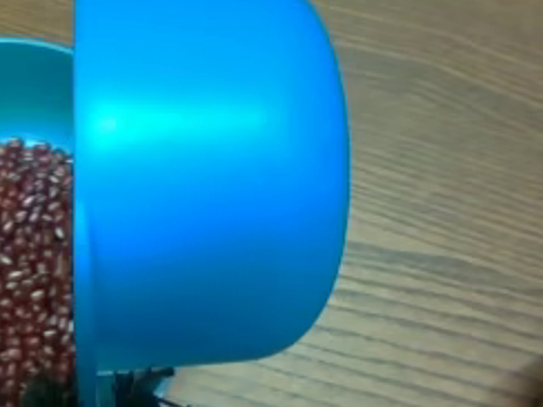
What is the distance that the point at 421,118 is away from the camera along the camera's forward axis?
0.411 m

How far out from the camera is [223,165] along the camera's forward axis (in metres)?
0.086

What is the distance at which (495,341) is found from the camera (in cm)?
38.6

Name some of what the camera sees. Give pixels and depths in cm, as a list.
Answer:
- scoop [208, 159]: 8.5 cm

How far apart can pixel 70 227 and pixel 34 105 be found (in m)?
0.058

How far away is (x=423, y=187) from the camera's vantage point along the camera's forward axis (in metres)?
0.401

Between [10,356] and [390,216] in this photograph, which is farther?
[390,216]

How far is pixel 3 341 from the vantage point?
0.285 meters

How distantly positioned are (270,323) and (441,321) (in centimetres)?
30.1

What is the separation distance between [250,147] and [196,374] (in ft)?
0.933

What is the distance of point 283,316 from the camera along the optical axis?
9.7 cm

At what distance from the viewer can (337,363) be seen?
14.52 inches

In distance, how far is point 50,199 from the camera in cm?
31.2

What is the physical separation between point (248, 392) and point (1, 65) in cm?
19.2

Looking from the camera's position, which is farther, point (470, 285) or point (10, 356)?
point (470, 285)

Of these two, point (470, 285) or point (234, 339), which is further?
point (470, 285)

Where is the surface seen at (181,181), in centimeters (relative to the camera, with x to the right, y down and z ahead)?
(-1.1, -0.3, 8.4)

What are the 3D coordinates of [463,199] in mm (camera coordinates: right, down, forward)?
(96, -3, 403)
